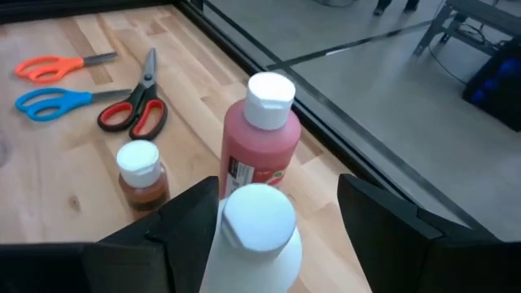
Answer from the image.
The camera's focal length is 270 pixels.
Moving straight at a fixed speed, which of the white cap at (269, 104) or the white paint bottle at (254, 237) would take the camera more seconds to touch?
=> the white cap
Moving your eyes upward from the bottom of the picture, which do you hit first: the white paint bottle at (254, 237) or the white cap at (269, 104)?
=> the white paint bottle
